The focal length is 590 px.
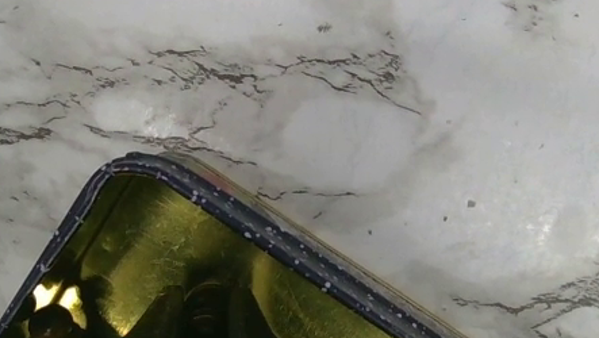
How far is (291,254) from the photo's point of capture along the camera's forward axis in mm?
109

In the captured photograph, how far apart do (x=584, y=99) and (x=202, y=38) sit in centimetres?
10.3

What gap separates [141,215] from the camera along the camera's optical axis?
0.515ft

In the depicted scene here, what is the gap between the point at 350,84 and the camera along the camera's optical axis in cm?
16.2

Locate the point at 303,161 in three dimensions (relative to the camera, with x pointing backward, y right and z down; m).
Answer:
(-0.162, 0.001, -0.002)

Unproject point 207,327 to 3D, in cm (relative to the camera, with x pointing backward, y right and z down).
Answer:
(-14.0, -2.3, 3.9)

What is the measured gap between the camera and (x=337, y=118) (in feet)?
0.53

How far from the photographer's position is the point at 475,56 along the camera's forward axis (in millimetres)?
163

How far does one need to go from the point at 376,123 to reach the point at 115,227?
0.251 feet

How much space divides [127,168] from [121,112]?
0.186 feet

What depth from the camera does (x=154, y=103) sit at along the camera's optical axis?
0.523 ft

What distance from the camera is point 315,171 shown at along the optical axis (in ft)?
0.53

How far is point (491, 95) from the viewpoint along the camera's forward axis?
16.4cm

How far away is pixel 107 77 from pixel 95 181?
5.9cm

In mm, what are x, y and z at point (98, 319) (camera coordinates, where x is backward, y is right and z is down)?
(-159, -57, 43)

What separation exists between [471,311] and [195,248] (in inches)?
3.12

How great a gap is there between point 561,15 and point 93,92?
4.94 inches

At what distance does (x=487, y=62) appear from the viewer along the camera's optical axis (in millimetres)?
163
